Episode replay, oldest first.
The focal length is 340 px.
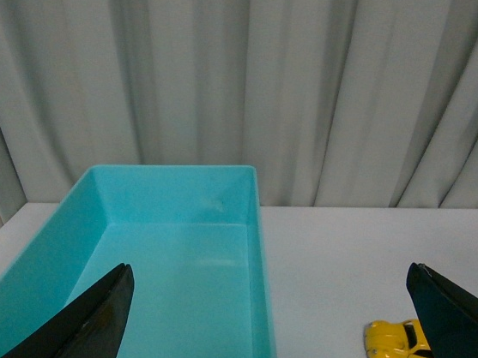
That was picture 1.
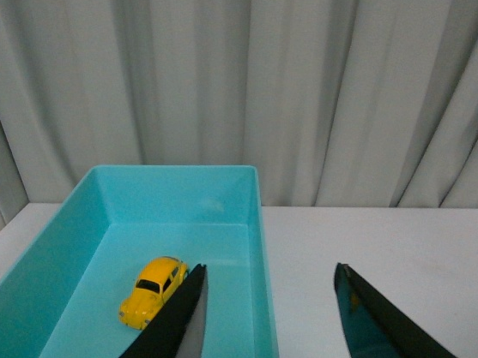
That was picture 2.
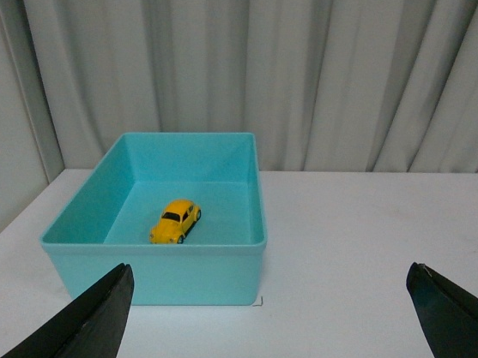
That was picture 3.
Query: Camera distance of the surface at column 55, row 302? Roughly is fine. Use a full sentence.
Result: In camera coordinates, the surface at column 55, row 302 has a depth of 16 inches.
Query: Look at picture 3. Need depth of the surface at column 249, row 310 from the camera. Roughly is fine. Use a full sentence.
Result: Along the camera's viewing axis, the surface at column 249, row 310 is 16 inches out.
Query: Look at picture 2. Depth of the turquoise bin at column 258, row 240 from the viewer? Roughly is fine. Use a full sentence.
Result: The camera sees the turquoise bin at column 258, row 240 at a depth of 15 inches.
